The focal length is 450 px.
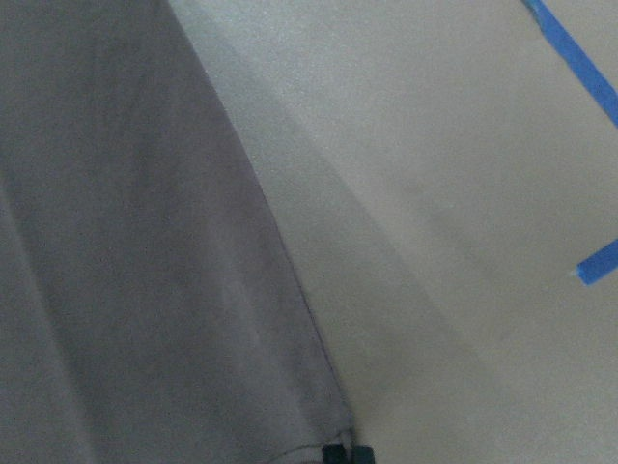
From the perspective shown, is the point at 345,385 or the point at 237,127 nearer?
the point at 345,385

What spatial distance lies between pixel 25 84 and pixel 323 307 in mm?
196

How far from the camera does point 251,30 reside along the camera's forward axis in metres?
0.23

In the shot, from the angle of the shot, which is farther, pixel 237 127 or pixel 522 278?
pixel 237 127

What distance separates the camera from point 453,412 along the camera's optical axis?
194mm

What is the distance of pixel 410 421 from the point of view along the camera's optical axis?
194 mm

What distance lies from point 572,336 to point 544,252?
0.04 m

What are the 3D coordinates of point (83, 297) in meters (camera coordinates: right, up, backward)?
(-0.109, -0.032, -0.215)

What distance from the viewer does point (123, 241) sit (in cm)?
21.8

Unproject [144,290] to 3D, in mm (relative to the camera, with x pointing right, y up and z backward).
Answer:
(-79, -29, -213)

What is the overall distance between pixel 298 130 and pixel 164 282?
9.8 cm

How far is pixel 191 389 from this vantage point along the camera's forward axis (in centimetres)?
20.3

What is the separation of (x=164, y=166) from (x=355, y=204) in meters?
0.10

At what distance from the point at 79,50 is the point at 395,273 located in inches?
7.89

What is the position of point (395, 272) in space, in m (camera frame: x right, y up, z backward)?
(0.039, -0.019, -0.204)

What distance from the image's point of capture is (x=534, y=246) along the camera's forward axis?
20.0 centimetres

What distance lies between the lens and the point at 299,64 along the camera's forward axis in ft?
0.74

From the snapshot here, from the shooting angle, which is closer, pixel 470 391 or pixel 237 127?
pixel 470 391

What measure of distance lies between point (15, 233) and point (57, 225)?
2.2 centimetres

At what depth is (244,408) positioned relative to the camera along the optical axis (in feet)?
0.65

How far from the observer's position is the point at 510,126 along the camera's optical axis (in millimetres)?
209
